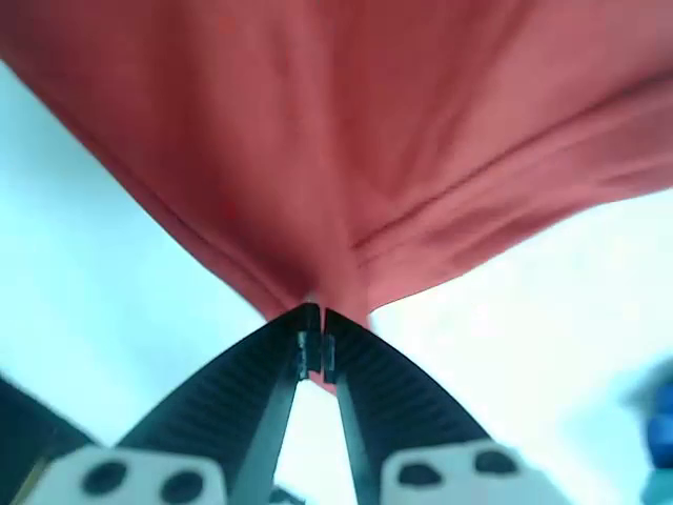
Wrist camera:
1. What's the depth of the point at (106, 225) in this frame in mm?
177
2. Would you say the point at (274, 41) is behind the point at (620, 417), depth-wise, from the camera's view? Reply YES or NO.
NO
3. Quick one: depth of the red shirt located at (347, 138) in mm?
146
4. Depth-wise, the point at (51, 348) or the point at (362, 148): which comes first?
point at (362, 148)
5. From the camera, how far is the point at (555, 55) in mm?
128
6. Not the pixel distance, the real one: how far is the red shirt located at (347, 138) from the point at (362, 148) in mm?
6
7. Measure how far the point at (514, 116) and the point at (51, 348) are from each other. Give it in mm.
216
